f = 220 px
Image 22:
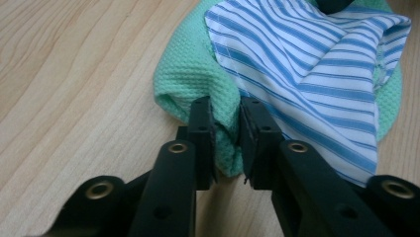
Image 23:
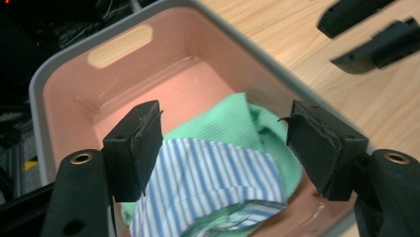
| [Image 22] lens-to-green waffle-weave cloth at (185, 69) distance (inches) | 3.9 |
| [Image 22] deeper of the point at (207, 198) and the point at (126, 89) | point at (126, 89) |
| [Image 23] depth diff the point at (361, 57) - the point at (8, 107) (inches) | -37.8 |
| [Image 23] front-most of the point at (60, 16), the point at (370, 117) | point at (370, 117) |
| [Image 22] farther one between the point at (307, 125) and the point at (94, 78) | point at (94, 78) |
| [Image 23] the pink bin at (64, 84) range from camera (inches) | 9.5 |
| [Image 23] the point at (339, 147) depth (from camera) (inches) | 2.8 |
